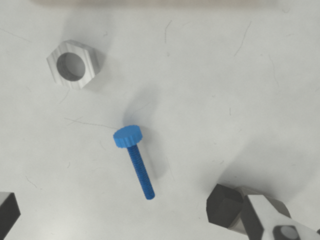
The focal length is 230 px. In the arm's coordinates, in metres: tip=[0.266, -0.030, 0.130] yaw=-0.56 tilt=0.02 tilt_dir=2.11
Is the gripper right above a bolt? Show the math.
Bolt: at (129, 140)
Going straight down, the gripper lands at: (140, 147)
Offset right in the image: about -0.004 m
Offset up in the image: about 0.012 m
Image right, in the arm's axes = (cos(yaw), sin(yaw)) = (cos(-0.56), sin(-0.56)) = (0.847, -0.531)
Image up, in the arm's axes = (-sin(yaw), cos(yaw)) = (0.531, 0.847)
Move = offset right * image right + offset up * image up = -0.004 * (0.847, -0.531) + 0.012 * (0.531, 0.847) = (0.003, 0.012) m
Goal = tip + move = (0.266, -0.030) + (0.003, 0.012) = (0.269, -0.018) m
Length of the move = sqrt(0.003^2 + 0.012^2) = 0.012 m
Lined up (within 0.02 m)? 0.012 < 0.02, so yes
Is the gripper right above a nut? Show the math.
Nut: at (62, 70)
Going straight down, the gripper lands at: (140, 147)
Offset right in the image: about -0.034 m
Offset up in the image: about 0.043 m
Image right, in the arm's axes = (cos(yaw), sin(yaw)) = (cos(-0.56), sin(-0.56)) = (0.847, -0.531)
Image up, in the arm's axes = (-sin(yaw), cos(yaw)) = (0.531, 0.847)
Move = offset right * image right + offset up * image up = -0.034 * (0.847, -0.531) + 0.043 * (0.531, 0.847) = (-0.006, 0.054) m
Goal = tip + move = (0.266, -0.030) + (-0.006, 0.054) = (0.260, 0.024) m
Length of the move = sqrt((-0.006)^2 + 0.054^2) = 0.054 m
Lined up (within 0.02 m)? 0.054 >= 0.02, so no
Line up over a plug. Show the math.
Plug: at (231, 205)
Going straight down, the gripper lands at: (140, 147)
Offset right in the image: about 0.050 m
Offset up in the image: about -0.024 m
Image right, in the arm's axes = (cos(yaw), sin(yaw)) = (cos(-0.56), sin(-0.56)) = (0.847, -0.531)
Image up, in the arm's axes = (-sin(yaw), cos(yaw)) = (0.531, 0.847)
Move = offset right * image right + offset up * image up = 0.050 * (0.847, -0.531) + (-0.024) * (0.531, 0.847) = (0.030, -0.047) m
Goal = tip + move = (0.266, -0.030) + (0.030, -0.047) = (0.296, -0.077) m
Length of the move = sqrt(0.030^2 + (-0.047)^2) = 0.056 m
Lined up to begin with (within 0.02 m)? 0.056 >= 0.02, so no
